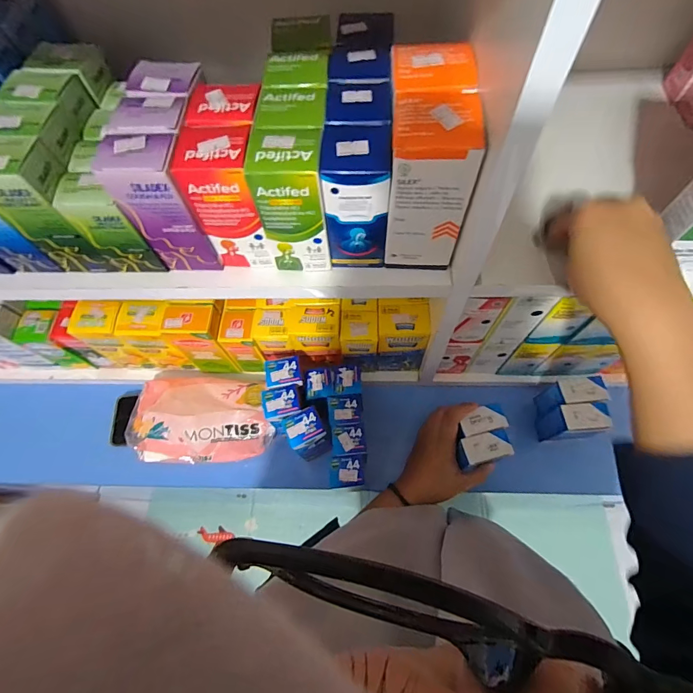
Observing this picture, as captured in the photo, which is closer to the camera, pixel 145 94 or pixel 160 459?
pixel 145 94

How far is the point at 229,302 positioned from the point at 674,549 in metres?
0.50

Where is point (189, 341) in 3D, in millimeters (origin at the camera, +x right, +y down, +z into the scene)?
(-197, -6, 474)

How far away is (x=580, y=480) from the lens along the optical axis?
1.673 ft

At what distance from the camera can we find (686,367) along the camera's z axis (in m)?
0.23

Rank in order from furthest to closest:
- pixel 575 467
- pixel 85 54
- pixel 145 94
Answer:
1. pixel 575 467
2. pixel 85 54
3. pixel 145 94

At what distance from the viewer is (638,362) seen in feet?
0.81

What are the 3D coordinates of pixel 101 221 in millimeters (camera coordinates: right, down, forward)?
(-191, -97, 295)

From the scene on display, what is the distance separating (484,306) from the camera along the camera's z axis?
0.38 metres

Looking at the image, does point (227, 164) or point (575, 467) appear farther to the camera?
point (575, 467)

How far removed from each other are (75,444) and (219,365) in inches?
28.21

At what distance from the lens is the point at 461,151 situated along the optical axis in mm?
235

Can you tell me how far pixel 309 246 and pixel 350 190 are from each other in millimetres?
66

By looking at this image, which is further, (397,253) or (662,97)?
(662,97)

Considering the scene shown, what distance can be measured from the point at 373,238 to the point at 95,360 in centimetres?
49.4

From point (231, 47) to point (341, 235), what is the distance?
40.2cm

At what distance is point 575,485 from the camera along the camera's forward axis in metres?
0.51

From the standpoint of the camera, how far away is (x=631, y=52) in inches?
17.90

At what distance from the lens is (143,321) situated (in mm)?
476

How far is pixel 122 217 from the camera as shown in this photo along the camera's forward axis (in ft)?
0.96

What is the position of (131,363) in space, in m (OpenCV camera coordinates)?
(-0.320, 0.025, 0.566)

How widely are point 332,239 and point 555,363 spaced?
375 millimetres

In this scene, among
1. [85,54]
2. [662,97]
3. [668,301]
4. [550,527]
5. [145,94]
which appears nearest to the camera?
[668,301]
